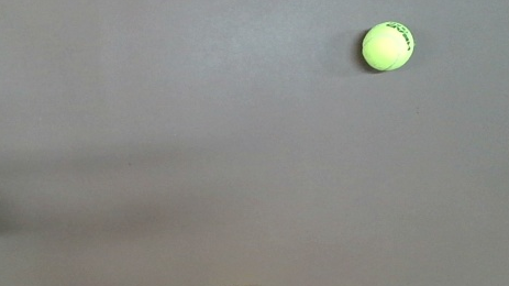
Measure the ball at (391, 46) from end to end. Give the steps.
Physical span ≈ 6.4 cm
Edges: (363, 46), (413, 46)
Span in the image = 413 - 363 = 50 px
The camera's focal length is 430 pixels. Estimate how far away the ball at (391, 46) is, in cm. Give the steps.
Depth = focal length * physical span / span in the image = 430 * 6.4 / 50 = 55.0 cm
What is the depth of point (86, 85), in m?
0.644
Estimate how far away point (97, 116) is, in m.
0.652
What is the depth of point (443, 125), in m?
0.644
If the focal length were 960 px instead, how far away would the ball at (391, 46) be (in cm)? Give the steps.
Depth = focal length * physical span / span in the image = 960 * 6.4 / 50 = 122.9 cm
